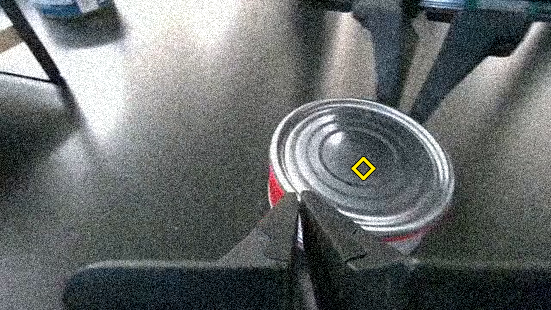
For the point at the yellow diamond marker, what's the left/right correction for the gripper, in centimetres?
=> Right: 2.7 cm.
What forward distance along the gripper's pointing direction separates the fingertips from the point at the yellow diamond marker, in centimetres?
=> 1.6 cm.
